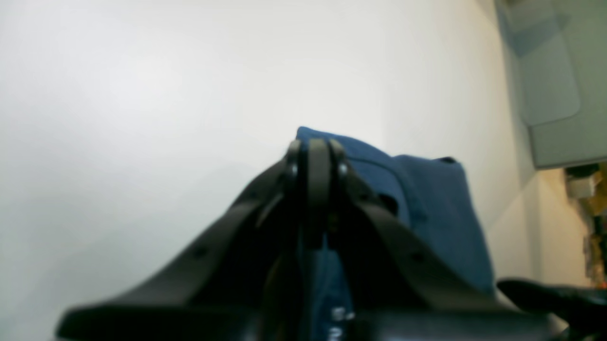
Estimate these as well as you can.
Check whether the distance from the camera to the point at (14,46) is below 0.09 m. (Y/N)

N

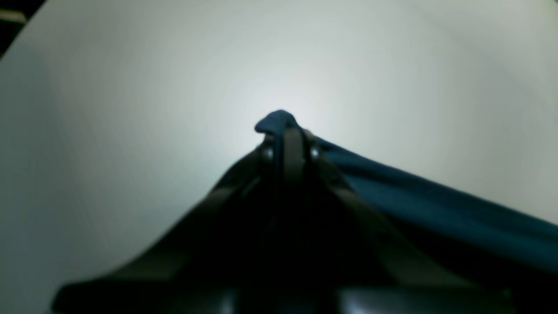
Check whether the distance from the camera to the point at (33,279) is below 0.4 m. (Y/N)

Y

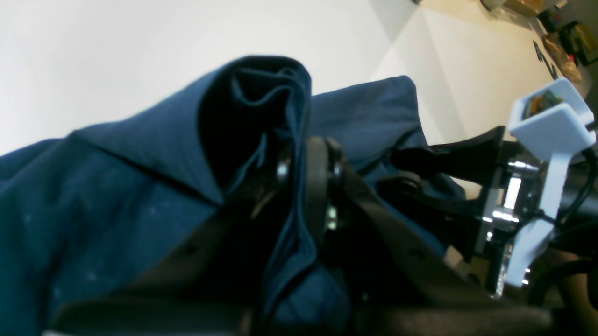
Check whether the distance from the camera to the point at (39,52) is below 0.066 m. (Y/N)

N

